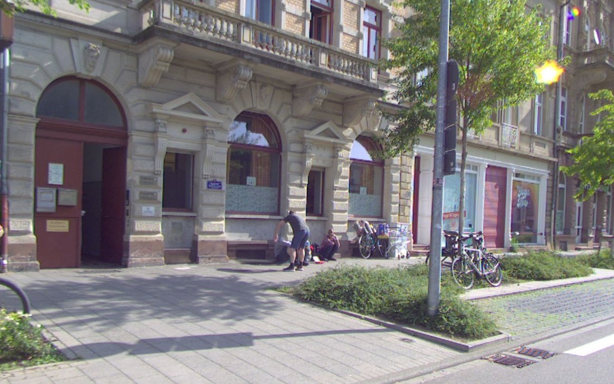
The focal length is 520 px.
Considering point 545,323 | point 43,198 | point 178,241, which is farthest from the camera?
point 178,241

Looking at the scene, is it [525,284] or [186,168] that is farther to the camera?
[186,168]

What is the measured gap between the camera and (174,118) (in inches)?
481

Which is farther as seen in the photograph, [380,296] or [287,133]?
[287,133]

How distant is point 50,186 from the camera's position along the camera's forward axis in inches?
419

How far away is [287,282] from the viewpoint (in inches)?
404

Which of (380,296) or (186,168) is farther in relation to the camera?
(186,168)

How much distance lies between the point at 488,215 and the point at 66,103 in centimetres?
1712

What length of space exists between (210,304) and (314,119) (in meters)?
8.44

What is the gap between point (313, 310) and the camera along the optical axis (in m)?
7.86

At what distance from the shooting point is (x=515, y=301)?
1023 centimetres

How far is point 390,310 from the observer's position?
7.81 metres

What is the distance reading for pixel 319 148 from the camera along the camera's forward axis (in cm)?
1537

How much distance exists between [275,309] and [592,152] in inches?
605

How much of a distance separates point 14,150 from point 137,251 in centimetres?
318

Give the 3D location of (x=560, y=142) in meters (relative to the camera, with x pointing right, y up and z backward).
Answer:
(12.29, 2.27, -26.04)

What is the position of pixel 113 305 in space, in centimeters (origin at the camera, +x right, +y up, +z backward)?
(-278, -156, -731)

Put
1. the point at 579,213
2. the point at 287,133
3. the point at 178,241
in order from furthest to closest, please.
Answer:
the point at 579,213, the point at 287,133, the point at 178,241

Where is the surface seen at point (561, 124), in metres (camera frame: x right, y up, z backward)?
(12.36, 3.12, -26.17)

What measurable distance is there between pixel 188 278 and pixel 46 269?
10.1 ft

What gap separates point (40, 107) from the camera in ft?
34.8

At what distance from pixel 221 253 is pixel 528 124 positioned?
55.5 feet

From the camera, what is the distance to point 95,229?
43.6ft
